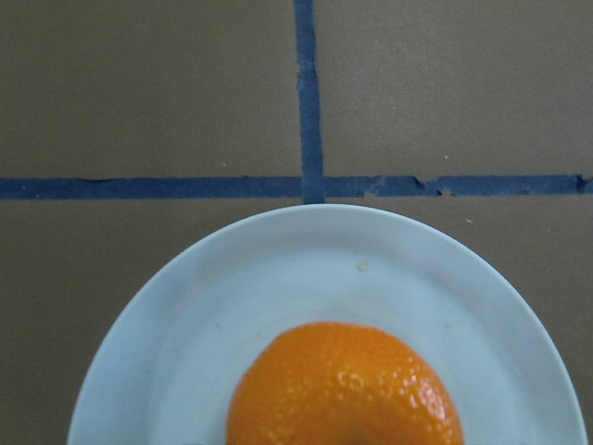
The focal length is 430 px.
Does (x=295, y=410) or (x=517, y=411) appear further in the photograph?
(x=517, y=411)

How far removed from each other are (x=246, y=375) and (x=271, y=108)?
4.70 inches

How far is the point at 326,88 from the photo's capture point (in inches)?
8.12

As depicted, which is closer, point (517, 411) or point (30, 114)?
point (517, 411)

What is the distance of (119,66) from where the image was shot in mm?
203

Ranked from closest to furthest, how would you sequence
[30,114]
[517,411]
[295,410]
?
1. [295,410]
2. [517,411]
3. [30,114]

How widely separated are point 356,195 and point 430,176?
1.43 inches

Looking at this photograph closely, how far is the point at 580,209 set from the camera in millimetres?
199

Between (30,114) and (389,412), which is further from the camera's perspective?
(30,114)

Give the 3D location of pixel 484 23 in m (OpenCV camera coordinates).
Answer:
(0.095, -0.101, 0.219)

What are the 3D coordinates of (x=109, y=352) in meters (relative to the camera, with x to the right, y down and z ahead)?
(-0.070, 0.049, 0.159)

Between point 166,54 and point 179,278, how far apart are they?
4.34 inches

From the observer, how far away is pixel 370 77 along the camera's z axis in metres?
0.21

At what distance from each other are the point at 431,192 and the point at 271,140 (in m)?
0.08

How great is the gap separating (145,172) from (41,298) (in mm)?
68

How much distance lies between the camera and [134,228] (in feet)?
0.61

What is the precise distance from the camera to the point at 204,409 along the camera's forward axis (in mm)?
170

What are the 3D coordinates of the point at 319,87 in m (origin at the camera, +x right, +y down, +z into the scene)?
(0.010, -0.064, 0.206)

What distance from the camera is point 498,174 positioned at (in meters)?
0.20

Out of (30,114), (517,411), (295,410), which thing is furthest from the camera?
(30,114)

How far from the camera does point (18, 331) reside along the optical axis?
0.18m

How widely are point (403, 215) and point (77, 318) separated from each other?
0.484 ft

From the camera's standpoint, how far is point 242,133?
0.653ft
